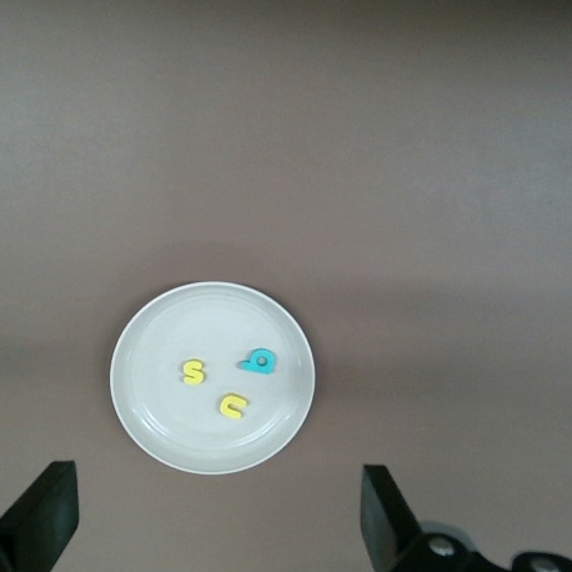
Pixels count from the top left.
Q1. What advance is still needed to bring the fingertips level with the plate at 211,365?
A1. About 320 mm

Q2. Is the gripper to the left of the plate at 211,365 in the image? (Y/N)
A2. N

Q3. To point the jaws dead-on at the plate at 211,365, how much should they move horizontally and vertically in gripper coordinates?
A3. 30 mm left; 44 mm down

